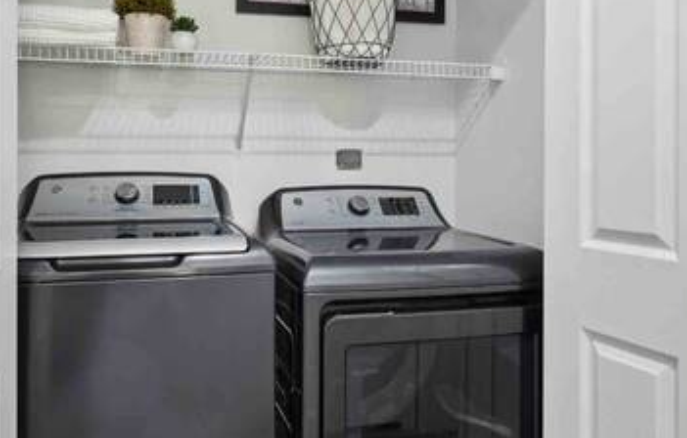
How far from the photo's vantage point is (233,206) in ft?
7.32

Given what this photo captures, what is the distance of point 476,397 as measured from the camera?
1.82 meters

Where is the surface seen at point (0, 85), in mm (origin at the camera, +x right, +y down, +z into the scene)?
(-658, -256, 1166)

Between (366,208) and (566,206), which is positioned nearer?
(566,206)

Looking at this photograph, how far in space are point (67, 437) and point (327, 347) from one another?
647 mm

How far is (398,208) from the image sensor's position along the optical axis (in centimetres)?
234

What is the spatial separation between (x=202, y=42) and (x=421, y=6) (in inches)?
33.1

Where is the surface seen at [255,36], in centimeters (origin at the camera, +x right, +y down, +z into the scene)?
(-31, -64, 220)

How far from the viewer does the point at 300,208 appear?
219 centimetres

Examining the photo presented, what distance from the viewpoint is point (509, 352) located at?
6.05 feet

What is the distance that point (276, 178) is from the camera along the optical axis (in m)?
2.27

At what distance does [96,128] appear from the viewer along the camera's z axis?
80.0 inches

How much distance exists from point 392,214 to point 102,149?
1.02 m

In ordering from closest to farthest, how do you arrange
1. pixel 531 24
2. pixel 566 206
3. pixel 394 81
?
pixel 566 206
pixel 531 24
pixel 394 81

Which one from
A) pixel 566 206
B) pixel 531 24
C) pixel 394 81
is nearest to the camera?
pixel 566 206

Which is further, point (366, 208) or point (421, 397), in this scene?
point (366, 208)

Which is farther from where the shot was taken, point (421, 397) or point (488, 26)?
point (488, 26)

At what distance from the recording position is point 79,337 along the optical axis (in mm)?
1474

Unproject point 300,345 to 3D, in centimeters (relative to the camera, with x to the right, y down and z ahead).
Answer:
(-11, 32, 167)

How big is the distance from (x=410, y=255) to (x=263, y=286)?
1.36 feet

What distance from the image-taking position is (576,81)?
155cm

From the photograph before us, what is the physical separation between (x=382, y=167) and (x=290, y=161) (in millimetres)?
355

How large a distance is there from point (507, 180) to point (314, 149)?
670mm
